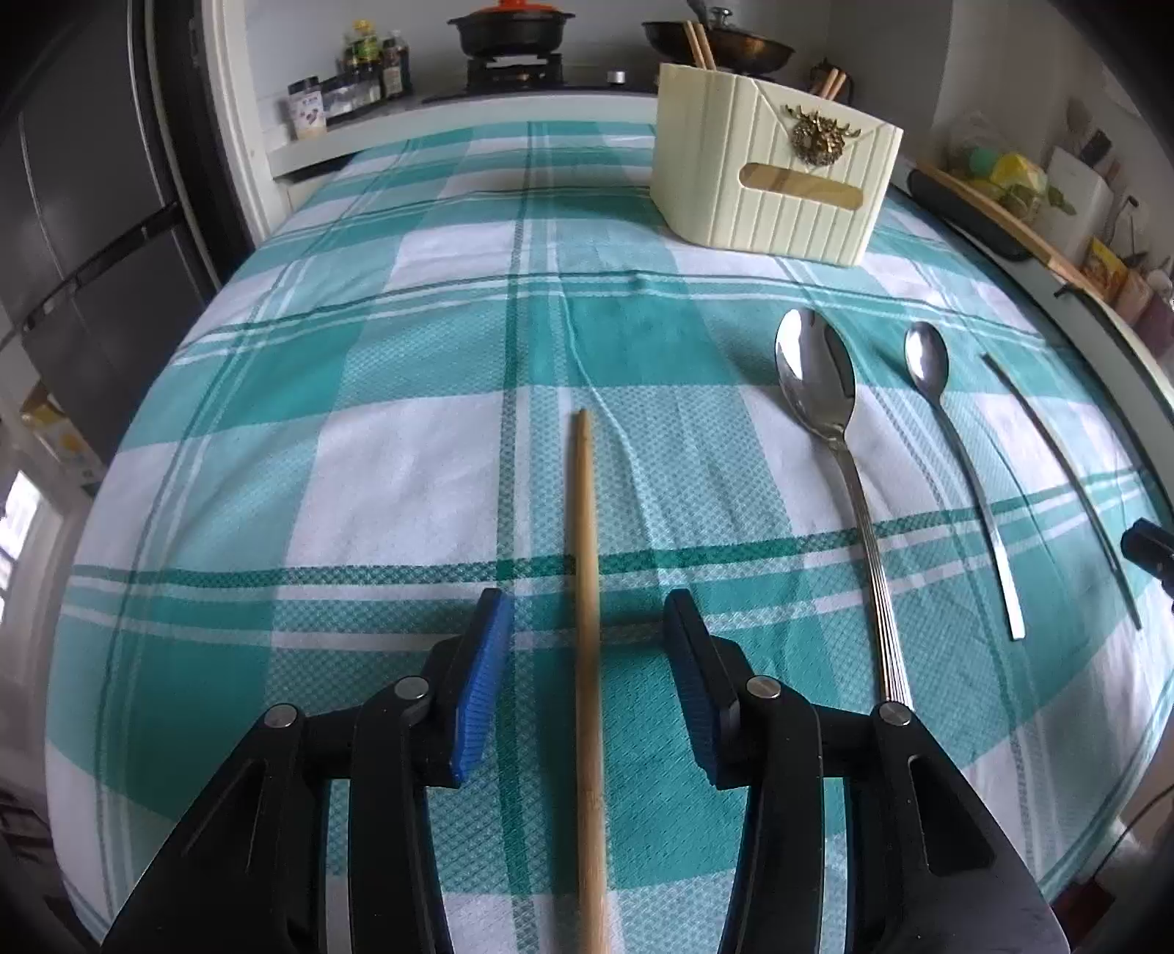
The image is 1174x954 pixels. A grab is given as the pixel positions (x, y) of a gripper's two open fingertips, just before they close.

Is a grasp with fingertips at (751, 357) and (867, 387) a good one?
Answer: Yes

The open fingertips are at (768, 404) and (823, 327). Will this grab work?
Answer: No

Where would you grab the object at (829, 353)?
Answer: [[748, 356], [860, 375]]

